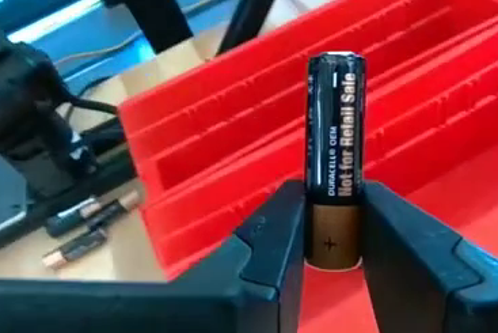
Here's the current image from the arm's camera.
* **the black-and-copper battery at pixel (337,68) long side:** 5 cm
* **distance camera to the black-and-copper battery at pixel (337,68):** 10 cm
